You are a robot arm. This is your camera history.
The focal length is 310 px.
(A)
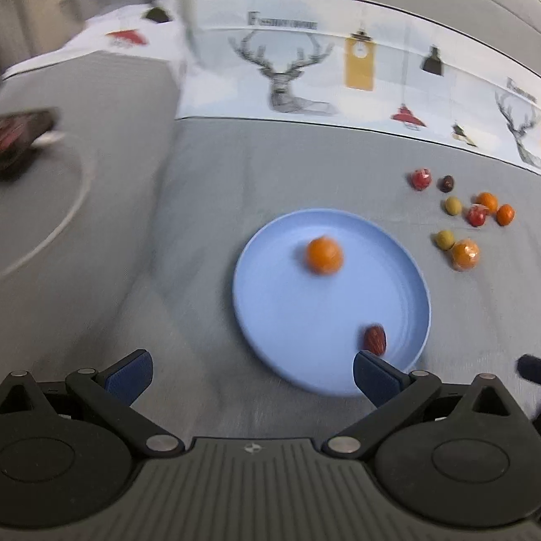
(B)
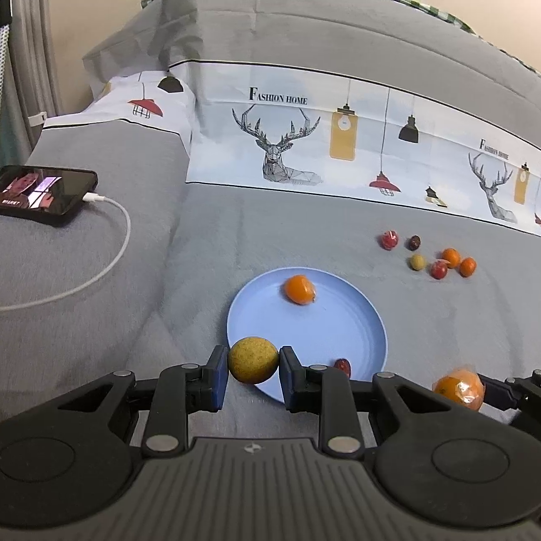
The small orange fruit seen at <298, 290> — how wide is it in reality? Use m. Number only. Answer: 0.045
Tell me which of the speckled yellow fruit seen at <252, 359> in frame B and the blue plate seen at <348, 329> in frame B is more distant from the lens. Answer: blue plate
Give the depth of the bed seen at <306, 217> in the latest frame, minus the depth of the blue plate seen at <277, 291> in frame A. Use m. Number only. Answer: 0.242
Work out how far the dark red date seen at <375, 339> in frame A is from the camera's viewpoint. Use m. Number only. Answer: 0.270
